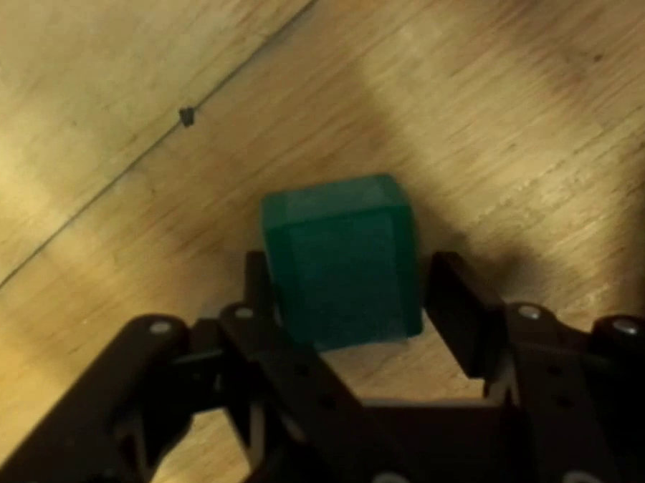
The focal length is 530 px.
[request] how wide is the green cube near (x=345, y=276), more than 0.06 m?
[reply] Nope.
